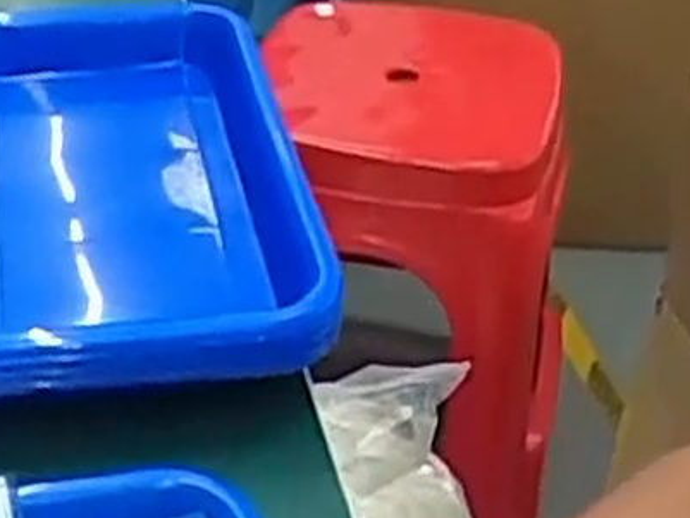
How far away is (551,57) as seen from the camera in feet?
4.201

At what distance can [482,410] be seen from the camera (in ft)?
4.229

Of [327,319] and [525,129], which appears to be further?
[525,129]

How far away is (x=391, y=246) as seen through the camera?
115.0cm

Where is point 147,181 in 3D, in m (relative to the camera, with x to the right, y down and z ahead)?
(-0.092, -0.036, 0.598)

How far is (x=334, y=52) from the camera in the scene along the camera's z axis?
1246mm

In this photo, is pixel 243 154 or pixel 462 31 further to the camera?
pixel 462 31

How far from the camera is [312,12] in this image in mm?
1271

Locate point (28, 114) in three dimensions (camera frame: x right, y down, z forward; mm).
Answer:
(-153, -71, 617)

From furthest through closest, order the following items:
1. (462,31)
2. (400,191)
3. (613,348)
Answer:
(613,348)
(462,31)
(400,191)

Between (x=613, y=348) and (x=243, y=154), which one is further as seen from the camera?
(x=613, y=348)

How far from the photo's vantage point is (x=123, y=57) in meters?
0.611

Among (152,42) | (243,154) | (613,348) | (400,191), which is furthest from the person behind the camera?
(613,348)

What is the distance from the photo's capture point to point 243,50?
584mm

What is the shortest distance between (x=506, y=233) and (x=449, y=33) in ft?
0.719

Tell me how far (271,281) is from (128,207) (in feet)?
0.411

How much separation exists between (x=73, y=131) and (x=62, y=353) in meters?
0.212

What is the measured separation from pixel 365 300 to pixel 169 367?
1183 mm

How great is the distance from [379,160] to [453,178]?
69mm

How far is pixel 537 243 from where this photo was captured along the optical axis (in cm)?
119.7

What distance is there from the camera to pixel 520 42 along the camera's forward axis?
129.1 cm

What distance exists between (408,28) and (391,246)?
24.5cm

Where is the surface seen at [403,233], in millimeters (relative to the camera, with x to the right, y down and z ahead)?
(49, -22, 1135)
